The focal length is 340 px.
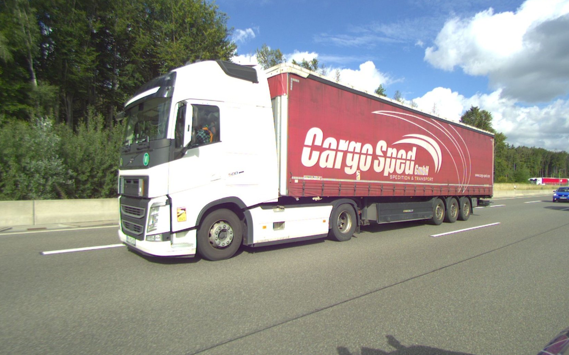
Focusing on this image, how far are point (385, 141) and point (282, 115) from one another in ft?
13.4

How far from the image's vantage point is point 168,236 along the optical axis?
6438mm

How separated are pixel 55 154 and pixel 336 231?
23326 mm

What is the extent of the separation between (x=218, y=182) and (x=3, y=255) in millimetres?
4537

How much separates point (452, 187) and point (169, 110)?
35.7 feet

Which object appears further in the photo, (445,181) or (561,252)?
(445,181)

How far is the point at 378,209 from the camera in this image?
34.1 ft

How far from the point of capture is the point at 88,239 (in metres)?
8.55

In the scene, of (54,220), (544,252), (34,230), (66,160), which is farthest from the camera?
(66,160)

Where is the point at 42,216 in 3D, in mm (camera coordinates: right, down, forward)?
(-7881, 1219, 10915)

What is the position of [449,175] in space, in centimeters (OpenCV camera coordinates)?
(623, -6, 1302)

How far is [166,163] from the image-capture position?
6499 millimetres

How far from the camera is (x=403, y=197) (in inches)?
477

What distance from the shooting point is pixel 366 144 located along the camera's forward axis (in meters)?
9.51

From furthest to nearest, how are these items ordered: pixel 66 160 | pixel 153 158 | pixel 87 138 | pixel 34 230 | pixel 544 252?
pixel 87 138 → pixel 66 160 → pixel 34 230 → pixel 544 252 → pixel 153 158

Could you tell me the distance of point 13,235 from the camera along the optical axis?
8955 millimetres

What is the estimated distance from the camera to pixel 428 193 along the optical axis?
11960 mm

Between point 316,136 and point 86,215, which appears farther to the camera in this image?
point 86,215

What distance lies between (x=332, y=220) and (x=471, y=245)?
336cm

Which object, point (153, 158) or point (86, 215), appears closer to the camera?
point (153, 158)

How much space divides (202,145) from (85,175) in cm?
2315

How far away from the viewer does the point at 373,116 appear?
9765 mm

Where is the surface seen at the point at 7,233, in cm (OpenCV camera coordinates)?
(-765, 150, 925)
